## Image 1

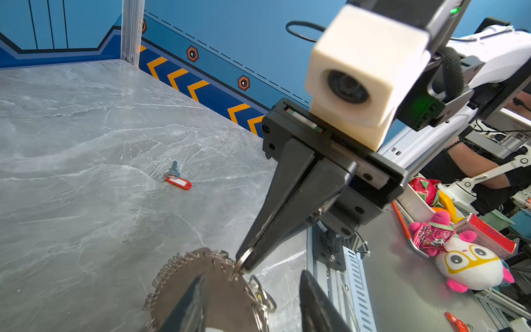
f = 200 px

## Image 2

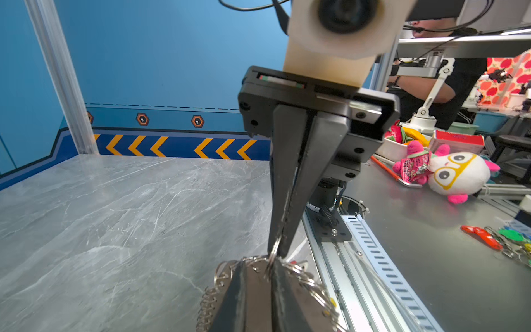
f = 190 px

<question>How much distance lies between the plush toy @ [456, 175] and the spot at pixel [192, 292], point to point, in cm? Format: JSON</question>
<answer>{"estimate_cm": 64}</answer>
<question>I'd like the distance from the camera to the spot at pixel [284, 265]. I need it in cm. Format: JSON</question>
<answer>{"estimate_cm": 10}</answer>
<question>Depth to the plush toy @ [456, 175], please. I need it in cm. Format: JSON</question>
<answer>{"estimate_cm": 49}</answer>
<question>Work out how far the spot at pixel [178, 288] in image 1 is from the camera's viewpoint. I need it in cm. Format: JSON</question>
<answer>{"estimate_cm": 12}</answer>
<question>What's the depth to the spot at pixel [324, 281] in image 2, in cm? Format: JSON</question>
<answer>{"estimate_cm": 29}</answer>
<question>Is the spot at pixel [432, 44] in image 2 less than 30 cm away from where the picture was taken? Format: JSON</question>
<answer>{"estimate": false}</answer>
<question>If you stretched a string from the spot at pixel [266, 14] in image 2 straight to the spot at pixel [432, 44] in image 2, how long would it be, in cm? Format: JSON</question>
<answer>{"estimate_cm": 57}</answer>
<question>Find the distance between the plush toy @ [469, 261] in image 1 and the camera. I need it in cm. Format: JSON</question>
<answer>{"estimate_cm": 53}</answer>
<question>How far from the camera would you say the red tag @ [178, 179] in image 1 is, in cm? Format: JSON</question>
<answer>{"estimate_cm": 38}</answer>
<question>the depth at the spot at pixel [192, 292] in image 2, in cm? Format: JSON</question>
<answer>{"estimate_cm": 26}</answer>
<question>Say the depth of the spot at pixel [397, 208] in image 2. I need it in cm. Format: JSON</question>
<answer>{"estimate_cm": 47}</answer>
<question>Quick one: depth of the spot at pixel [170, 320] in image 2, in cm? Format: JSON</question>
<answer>{"estimate_cm": 23}</answer>
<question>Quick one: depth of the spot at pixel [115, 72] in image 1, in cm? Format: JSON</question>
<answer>{"estimate_cm": 56}</answer>
